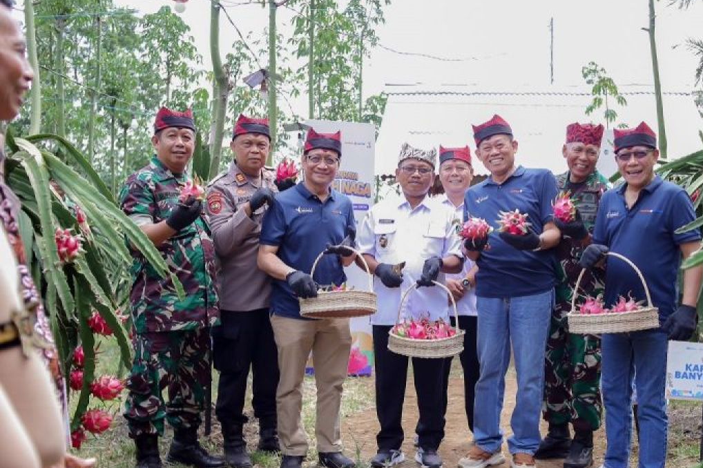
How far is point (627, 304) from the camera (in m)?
4.754
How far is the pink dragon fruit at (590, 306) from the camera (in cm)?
485.5
